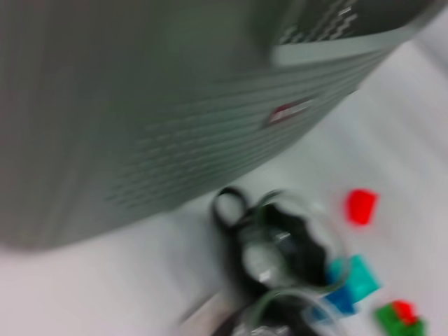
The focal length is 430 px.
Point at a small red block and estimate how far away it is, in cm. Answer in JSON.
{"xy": [361, 199], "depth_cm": 39.9}
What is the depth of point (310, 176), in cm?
39.4
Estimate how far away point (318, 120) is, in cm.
39.2
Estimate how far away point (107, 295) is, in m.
0.24
